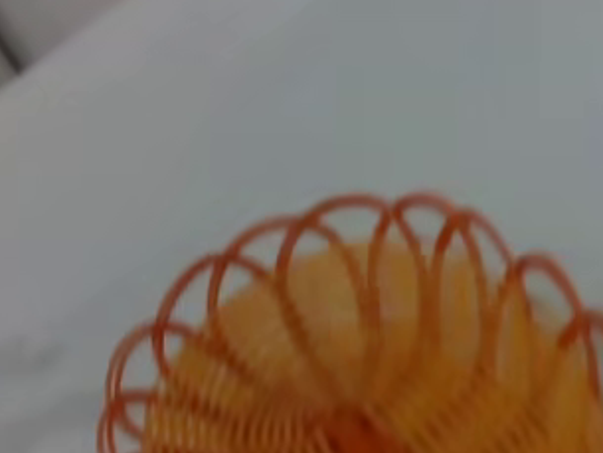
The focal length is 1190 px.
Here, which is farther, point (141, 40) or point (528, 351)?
point (141, 40)

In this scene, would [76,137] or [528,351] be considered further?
[76,137]

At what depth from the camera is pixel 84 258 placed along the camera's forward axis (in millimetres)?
532

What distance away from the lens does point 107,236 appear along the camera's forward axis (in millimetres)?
540

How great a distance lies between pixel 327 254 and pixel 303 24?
291 millimetres

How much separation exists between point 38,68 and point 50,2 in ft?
3.345

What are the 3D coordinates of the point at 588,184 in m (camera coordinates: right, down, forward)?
(0.096, -0.014, 0.398)

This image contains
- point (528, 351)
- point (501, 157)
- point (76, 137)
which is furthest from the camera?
point (76, 137)

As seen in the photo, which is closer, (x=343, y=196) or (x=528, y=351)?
(x=528, y=351)

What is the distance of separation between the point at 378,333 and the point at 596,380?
77 millimetres

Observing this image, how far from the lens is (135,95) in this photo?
67.1 cm

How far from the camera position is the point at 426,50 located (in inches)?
21.41

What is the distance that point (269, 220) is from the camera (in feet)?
1.581

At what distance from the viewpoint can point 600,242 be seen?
0.369 metres

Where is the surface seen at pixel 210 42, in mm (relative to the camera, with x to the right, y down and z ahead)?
(-51, -104, 687)

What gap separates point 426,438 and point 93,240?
25.8cm

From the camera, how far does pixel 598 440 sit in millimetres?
289

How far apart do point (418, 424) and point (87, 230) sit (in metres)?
0.265

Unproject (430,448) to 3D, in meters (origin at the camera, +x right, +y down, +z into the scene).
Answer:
(0.035, 0.060, 0.321)

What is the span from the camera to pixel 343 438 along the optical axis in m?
0.338

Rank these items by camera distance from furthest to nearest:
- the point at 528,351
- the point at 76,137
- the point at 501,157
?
1. the point at 76,137
2. the point at 501,157
3. the point at 528,351

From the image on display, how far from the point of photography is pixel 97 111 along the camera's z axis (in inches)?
26.65

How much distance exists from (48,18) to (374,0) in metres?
1.285
